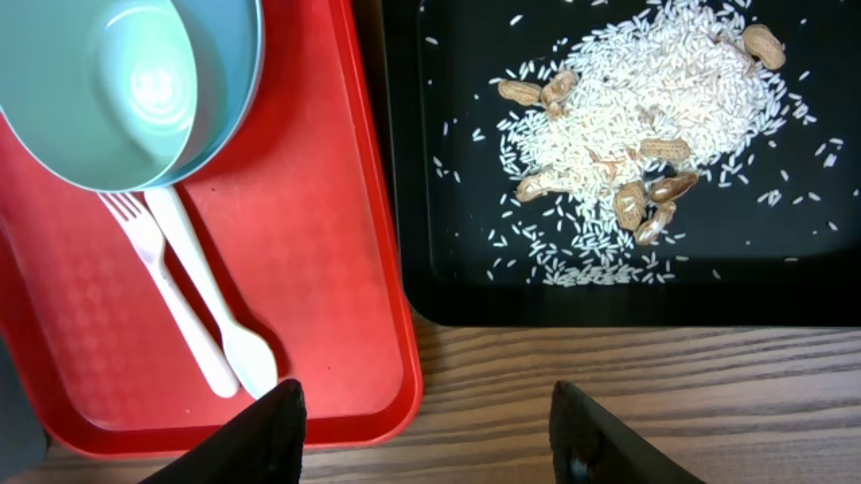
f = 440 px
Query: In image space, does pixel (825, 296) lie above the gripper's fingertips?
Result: Yes.
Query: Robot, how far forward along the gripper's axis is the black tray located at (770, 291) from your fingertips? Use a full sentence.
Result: Along the tool axis, the black tray located at (770, 291) sits beyond the tool tip by 0.132 metres.
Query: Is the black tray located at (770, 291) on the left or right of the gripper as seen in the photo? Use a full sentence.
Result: In the photo, the black tray located at (770, 291) is found to the right of the gripper.
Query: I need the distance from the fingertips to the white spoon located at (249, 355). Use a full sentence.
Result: From the end effector fingertips to the white spoon located at (249, 355) it is 0.229 metres.
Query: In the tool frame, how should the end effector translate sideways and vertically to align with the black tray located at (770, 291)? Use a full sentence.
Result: The alignment correction needed for the black tray located at (770, 291) in the gripper's own frame is 0.186 metres to the right and 0.051 metres down.
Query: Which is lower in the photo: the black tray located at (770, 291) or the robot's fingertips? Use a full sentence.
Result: In the photo, the robot's fingertips appear lower than the black tray located at (770, 291).
